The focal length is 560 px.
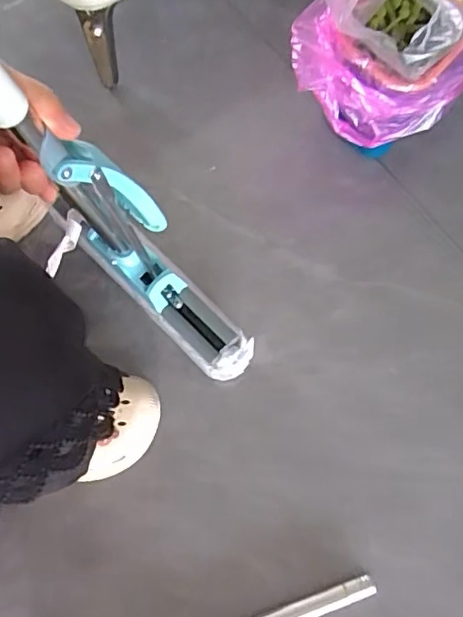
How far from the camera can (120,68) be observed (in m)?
0.809

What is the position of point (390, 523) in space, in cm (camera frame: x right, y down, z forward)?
(17.6, 24.1, 61.6)

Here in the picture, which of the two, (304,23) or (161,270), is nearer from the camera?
(161,270)

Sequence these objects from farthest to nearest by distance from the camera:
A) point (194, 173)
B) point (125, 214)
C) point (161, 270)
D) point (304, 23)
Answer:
point (194, 173) → point (304, 23) → point (161, 270) → point (125, 214)

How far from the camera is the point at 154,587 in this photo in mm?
581

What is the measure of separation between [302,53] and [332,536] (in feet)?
1.728

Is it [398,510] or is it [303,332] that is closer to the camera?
[398,510]

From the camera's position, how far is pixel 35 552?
58.8cm

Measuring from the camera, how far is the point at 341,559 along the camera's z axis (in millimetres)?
598

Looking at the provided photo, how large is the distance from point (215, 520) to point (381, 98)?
1.631ft

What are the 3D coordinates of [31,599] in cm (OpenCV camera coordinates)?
(-21.0, 30.7, 57.5)

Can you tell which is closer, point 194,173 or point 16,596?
point 16,596

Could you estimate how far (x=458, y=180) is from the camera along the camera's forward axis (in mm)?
745

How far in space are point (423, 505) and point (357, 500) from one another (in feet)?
0.242

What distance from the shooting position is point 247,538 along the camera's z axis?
60.8cm

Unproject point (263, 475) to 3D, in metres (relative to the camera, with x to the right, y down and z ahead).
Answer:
(0.036, 0.193, 0.635)

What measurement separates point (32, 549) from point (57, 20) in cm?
79.8

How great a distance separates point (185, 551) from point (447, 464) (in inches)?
12.33

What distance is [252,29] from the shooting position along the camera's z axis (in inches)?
32.48

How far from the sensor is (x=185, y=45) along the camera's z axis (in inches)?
32.18

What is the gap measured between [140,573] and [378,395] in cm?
33.4

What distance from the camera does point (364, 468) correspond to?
0.638 m

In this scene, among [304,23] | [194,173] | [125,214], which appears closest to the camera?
[125,214]
